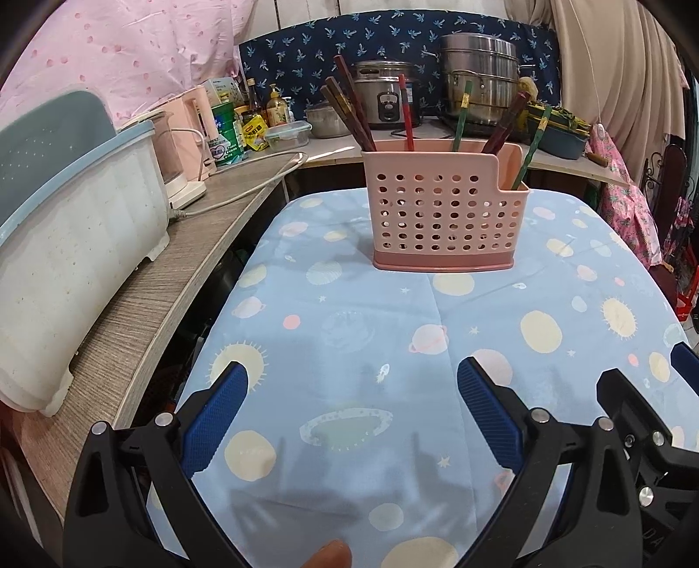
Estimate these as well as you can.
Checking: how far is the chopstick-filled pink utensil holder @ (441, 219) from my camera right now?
0.270 metres

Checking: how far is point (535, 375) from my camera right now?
0.192 metres

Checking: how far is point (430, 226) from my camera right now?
0.279 metres

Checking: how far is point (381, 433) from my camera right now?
0.186 metres

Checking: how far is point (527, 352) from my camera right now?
0.211 metres

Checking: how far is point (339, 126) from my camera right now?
0.771 metres

